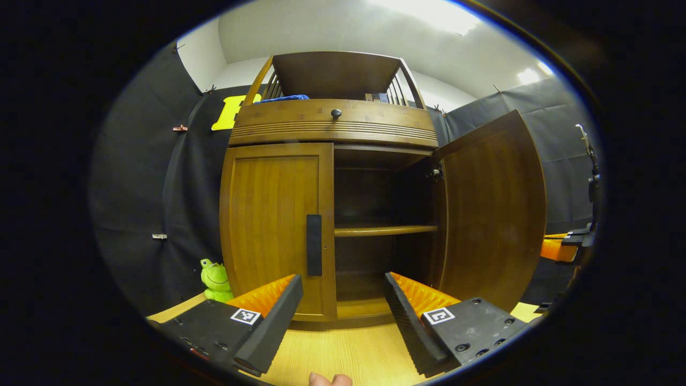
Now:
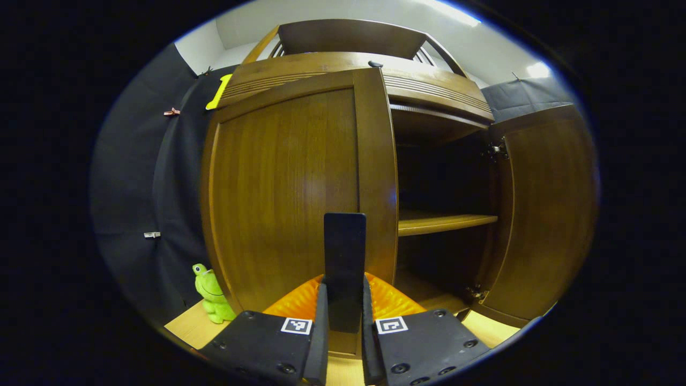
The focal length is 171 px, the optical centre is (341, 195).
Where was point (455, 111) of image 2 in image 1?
[400, 144]
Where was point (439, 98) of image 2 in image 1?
[384, 136]
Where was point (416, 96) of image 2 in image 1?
[365, 137]
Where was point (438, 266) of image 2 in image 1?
[403, 269]
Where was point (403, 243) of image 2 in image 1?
[375, 250]
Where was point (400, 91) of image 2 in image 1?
[352, 135]
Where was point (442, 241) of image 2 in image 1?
[405, 248]
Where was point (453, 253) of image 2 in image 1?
[412, 257]
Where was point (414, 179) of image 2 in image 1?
[384, 196]
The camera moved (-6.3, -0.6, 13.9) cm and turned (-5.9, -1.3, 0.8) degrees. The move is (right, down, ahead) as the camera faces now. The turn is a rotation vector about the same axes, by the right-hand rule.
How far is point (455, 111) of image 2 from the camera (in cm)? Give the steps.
Same point in image 1: (400, 144)
Lens distortion: too large to triangulate
Depth by eye ≈ 22.9 cm
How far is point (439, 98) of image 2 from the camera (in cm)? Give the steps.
Same point in image 1: (384, 136)
Lens distortion: too large to triangulate
Depth by eye ≈ 22.3 cm
